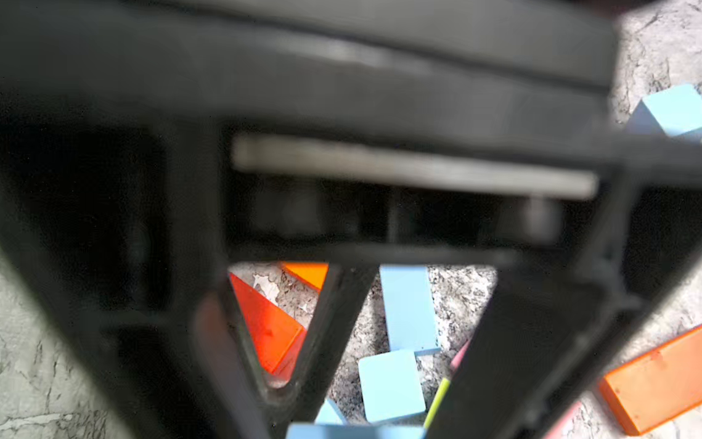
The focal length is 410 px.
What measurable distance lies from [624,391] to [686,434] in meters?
0.039

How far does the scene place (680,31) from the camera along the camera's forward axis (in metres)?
0.301

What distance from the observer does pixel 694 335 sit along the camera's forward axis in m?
0.202

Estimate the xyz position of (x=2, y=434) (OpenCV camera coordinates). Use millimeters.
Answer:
(-214, 124, 243)

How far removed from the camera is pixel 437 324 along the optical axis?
236 millimetres

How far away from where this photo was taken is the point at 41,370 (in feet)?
0.847

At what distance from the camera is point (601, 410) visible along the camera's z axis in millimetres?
206

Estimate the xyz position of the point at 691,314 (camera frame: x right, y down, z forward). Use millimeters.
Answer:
(182, 48, 220)

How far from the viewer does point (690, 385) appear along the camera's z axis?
19.4cm

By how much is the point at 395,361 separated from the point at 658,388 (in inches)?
4.96

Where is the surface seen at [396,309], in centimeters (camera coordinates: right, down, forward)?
(2.6, 4.8, 22.9)

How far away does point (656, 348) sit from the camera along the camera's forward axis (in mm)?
203

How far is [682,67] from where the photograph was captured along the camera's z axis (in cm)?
28.8

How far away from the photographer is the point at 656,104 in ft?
0.801
